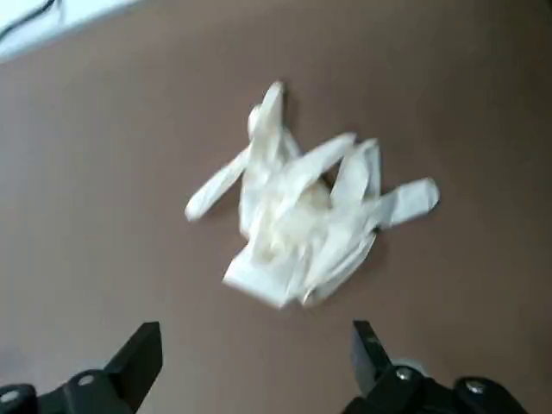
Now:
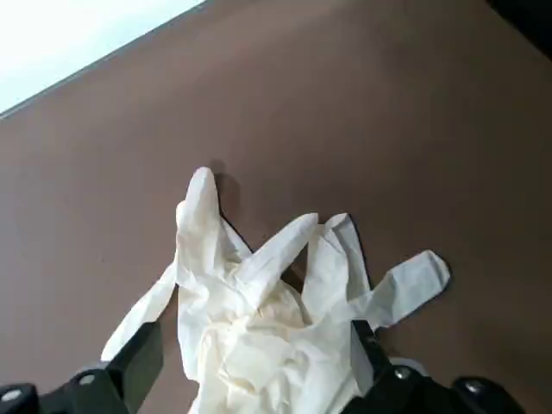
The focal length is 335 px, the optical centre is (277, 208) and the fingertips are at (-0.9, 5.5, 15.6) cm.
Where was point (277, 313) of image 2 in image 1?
[312, 200]
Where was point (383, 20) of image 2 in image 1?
out of view
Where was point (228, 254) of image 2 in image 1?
[286, 152]
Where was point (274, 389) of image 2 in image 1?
[302, 247]
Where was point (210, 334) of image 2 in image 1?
[265, 203]
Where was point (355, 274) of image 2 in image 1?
[372, 185]
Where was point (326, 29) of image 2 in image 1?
out of view
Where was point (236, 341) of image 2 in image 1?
[283, 212]
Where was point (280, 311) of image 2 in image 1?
[315, 200]
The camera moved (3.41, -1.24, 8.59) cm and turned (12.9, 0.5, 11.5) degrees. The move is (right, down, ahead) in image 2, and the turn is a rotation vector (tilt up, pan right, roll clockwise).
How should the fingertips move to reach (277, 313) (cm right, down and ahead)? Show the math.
Match in image 1: (312, 200)
Lens distortion: small
Corrected for the turn = (312, 200) rotated by (-12.9, -0.5, -11.5) degrees = (315, 269)
Parallax in y = 269 - 313 = -44 px
Pixels from centre = 269 - 208 = 61 px
Depth = (focal length * move down - pixels from centre * move ahead) / parallax = (335 * (-1.24) - 61 * 8.59) / (-44) = (-415.4 - 523.99) / (-44) = -939.39 / (-44) = 21.3 cm
Right of the camera = (x - centre x) * depth / focal length = (277 - 277) * 21.3 / 335 = 0.0 cm
Down from the camera = (y - centre y) * depth / focal length = (313 - 208) * 21.3 / 335 = 6.7 cm
From the fingertips = (right, down, depth) - fingertips = (0.0, 6.7, 21.3) - (-0.9, 5.5, 15.6) = (0.9, 1.2, 5.7) cm
Between the fingers? no
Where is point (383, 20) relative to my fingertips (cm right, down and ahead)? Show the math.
Match in image 1: out of view, so can't triangulate
Estimated depth ~ 27.5 cm
Right of the camera ~ 8.8 cm
Down from the camera ~ -15.6 cm
From the fingertips = (right, down, depth) - fingertips = (8.8, -15.6, 27.5) - (-0.9, 5.5, 15.6) = (9.7, -21.1, 11.9) cm
Between the fingers? no
